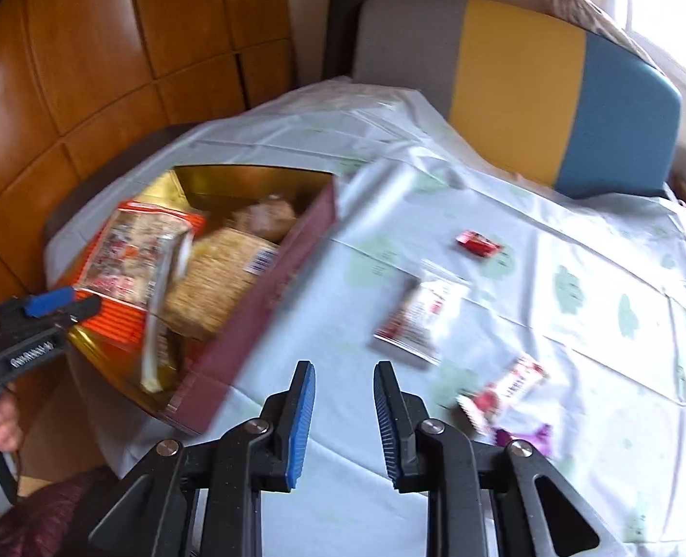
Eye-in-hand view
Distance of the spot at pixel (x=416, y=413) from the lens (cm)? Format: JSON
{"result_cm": 8}

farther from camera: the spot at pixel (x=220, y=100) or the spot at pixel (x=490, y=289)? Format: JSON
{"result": "spot at pixel (x=220, y=100)"}

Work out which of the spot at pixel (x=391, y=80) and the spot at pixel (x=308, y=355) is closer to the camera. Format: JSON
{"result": "spot at pixel (x=308, y=355)"}

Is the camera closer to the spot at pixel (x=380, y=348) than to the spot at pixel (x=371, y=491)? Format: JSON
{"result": false}

